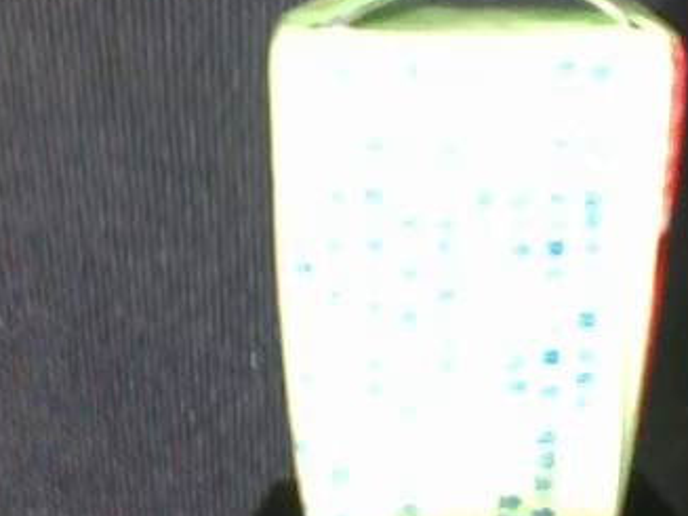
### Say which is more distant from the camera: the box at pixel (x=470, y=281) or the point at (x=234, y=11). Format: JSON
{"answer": "point at (x=234, y=11)"}

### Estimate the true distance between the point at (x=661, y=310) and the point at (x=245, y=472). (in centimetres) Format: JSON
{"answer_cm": 7.8}

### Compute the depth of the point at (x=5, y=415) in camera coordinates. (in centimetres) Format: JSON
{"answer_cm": 22.9}

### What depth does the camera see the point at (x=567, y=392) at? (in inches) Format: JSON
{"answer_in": 3.8}

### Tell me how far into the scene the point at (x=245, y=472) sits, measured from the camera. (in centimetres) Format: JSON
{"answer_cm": 22.7}

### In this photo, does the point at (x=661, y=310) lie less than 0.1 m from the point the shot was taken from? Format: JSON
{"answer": false}

